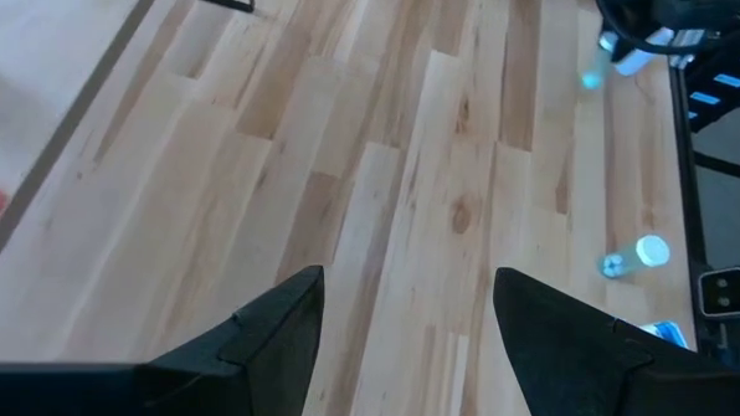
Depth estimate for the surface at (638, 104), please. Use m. roughly 0.488 metres
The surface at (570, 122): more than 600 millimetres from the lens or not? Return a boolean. false
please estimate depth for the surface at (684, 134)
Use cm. roughly 48.0 centimetres
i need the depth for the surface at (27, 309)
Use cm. roughly 31.0 centimetres
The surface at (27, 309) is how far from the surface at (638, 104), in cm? roughly 65.5 centimetres
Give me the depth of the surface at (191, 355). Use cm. roughly 6.0 centimetres
